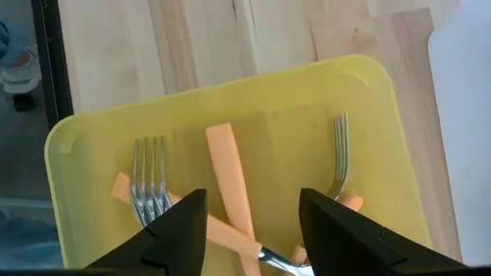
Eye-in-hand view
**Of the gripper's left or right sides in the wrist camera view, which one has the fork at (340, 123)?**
Right.

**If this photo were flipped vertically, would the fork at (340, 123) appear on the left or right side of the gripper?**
Right.

